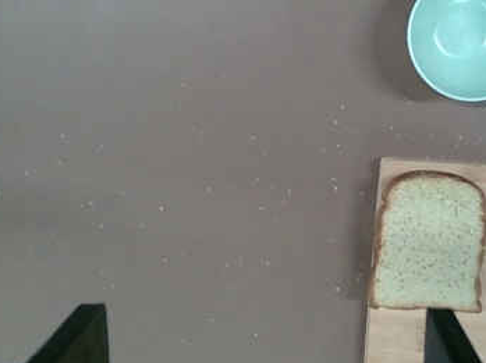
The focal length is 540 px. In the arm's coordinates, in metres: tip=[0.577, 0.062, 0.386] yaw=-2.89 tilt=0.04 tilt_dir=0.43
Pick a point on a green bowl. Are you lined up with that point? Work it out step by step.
Green bowl: pixel (475, 21)
Where the gripper would land: (307, 136)
Error right in the picture ≈ 0.162 m
Error up in the picture ≈ 0.111 m
Picture right, in the arm's axes = (cos(yaw), sin(yaw)) = (cos(-2.89), sin(-2.89)) = (-0.969, -0.249)
Picture up, in the arm's axes = (-sin(yaw), cos(yaw)) = (0.249, -0.969)
Move = error right · picture right + error up · picture up = 0.162 · (-0.969, -0.249) + 0.111 · (0.249, -0.969) = (-0.129, -0.148) m
New position = tip + move = (0.577, 0.062) + (-0.129, -0.148) = (0.448, -0.086) m
Length of the move = √((-0.129)² + (-0.148)²) = 0.196 m
Lined up (within 0.02 m)? 0.196 ≥ 0.02, so no
